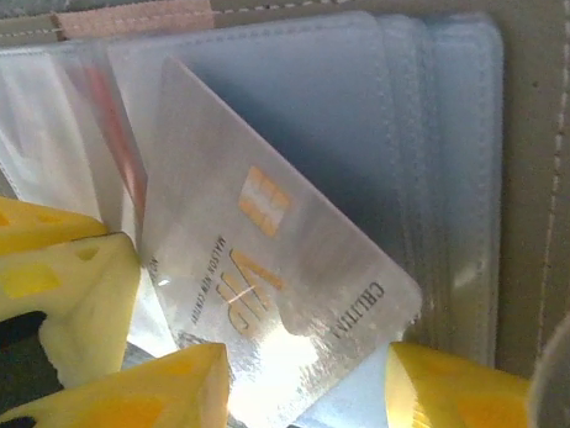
Where along the depth axis is the point at (505, 175), counting from the camera?
7.2 cm.
Where along the depth axis is the point at (459, 96), counting from the camera?
6.8 cm.
Where along the depth axis is the point at (487, 28), counting from the camera?
6.2 cm.
